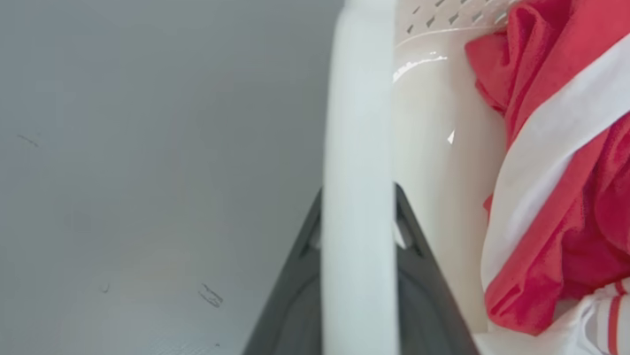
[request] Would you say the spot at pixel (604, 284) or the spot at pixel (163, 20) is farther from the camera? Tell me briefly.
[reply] Probably the spot at pixel (163, 20).
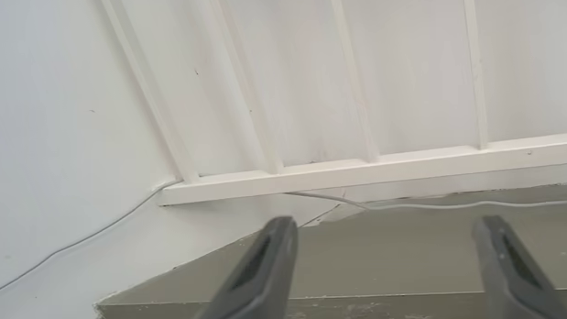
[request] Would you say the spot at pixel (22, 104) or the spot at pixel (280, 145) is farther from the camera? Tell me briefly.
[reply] Probably the spot at pixel (280, 145).
